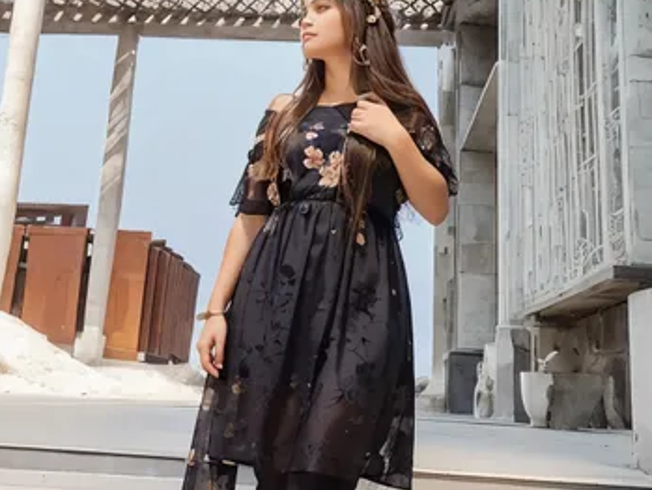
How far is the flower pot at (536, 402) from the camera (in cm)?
448.0
